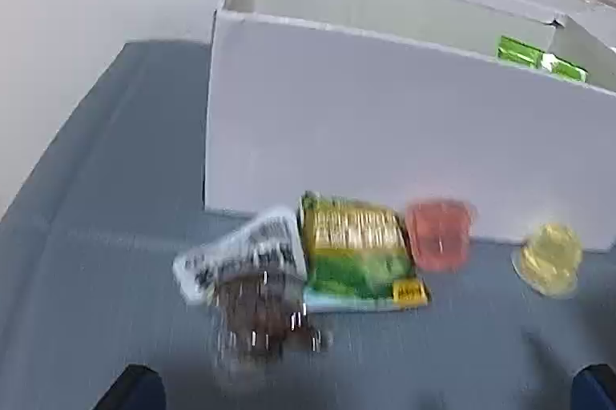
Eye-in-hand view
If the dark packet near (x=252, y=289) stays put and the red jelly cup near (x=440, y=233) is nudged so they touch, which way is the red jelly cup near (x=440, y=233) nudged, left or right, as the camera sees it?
Left
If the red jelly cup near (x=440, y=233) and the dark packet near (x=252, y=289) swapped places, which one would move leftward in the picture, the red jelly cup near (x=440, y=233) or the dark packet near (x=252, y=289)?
The red jelly cup
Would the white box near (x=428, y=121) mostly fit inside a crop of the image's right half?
Yes
